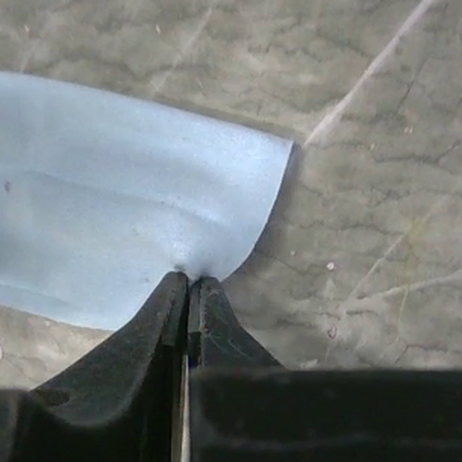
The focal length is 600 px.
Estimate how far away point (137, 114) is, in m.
0.156
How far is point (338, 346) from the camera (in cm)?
16.0
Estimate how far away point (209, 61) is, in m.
0.152
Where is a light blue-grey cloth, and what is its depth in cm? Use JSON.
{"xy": [47, 197], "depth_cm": 16.2}
